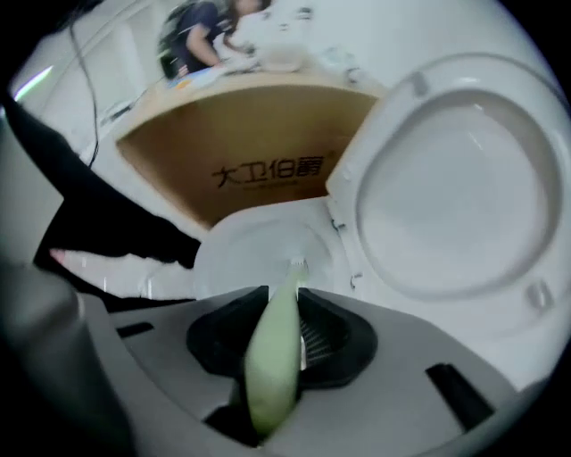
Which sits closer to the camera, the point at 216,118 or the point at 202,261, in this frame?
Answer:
The point at 216,118.
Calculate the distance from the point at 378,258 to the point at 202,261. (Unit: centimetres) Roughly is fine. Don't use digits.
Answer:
Forty centimetres.
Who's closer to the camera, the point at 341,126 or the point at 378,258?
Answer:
The point at 378,258.
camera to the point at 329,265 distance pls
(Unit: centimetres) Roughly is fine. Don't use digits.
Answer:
Thirty-five centimetres.
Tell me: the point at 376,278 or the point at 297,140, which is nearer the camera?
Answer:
The point at 376,278.
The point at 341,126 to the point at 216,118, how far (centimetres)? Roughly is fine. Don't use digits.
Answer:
Twenty-nine centimetres.
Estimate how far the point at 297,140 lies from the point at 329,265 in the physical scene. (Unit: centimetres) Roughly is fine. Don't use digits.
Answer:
Thirty-four centimetres.
